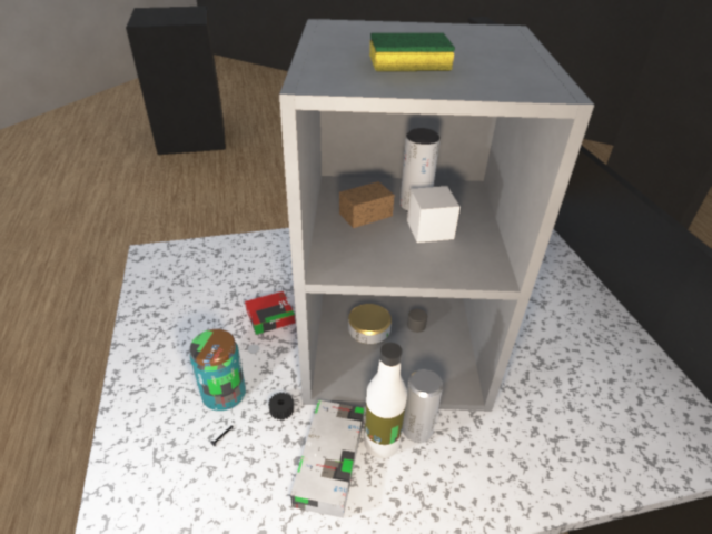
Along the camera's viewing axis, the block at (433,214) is 77 cm out.
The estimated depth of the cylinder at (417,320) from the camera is 100 cm.
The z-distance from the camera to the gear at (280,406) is 86 cm.
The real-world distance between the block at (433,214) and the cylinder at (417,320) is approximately 30 cm.
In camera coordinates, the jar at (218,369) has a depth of 81 cm.
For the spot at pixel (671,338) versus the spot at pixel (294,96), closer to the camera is the spot at pixel (294,96).
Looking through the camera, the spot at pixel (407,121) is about 88 cm away.
